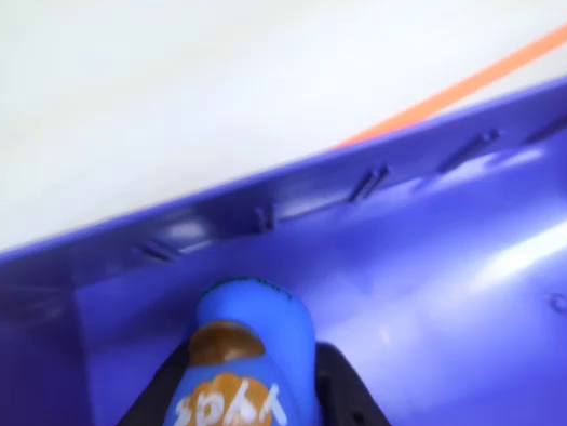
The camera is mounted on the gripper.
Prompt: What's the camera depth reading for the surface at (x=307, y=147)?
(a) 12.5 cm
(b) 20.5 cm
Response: b

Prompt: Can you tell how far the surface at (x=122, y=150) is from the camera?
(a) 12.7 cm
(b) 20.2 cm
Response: b

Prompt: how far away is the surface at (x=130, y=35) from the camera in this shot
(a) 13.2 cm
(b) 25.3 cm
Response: b

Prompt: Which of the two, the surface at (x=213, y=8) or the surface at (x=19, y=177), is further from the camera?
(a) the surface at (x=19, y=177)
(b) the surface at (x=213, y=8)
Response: b

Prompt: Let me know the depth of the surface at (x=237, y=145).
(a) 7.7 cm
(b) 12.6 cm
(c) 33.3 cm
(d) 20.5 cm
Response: d

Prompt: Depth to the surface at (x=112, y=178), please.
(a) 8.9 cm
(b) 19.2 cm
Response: b

